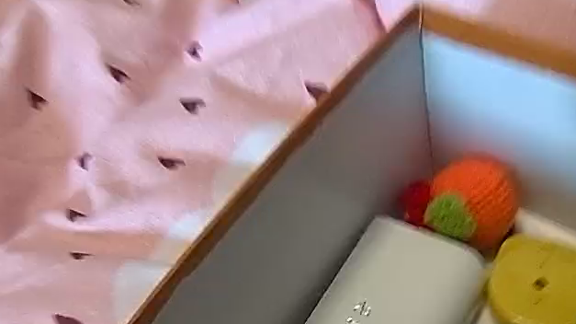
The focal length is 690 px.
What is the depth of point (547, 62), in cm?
25.9
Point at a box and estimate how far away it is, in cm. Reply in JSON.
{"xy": [444, 90], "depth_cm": 30.5}
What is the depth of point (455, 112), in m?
0.315
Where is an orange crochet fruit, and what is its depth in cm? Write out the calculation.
Pixel: (474, 194)
Edges: (432, 182), (515, 216)
Apparent size = sqrt((515 - 432)**2 + (216 - 182)**2) = 90 px
Actual size ~ 4.2 cm
Depth = focal length * actual size / apparent size = 690 * 4.2 / 90 = 32.2 cm
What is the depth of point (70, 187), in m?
0.360
